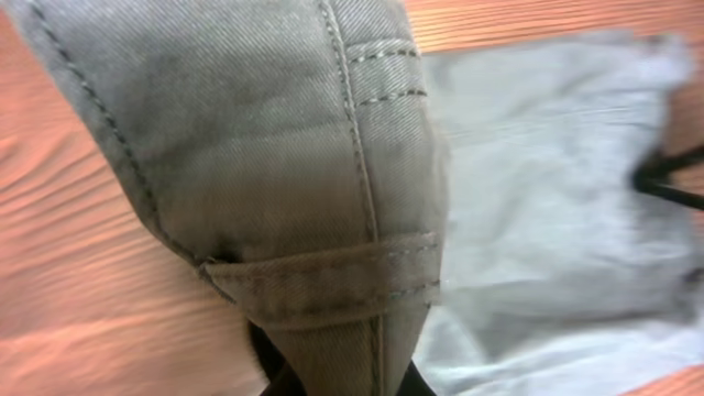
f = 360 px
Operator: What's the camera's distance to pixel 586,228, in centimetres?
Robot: Around 31.0 centimetres
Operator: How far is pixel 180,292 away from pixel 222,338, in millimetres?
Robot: Around 43 millimetres
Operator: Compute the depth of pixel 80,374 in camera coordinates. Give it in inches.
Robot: Around 9.1 inches
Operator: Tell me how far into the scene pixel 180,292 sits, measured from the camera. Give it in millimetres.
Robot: Around 244 millimetres
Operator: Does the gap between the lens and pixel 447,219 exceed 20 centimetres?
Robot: Yes
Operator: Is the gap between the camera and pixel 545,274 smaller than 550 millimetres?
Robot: Yes
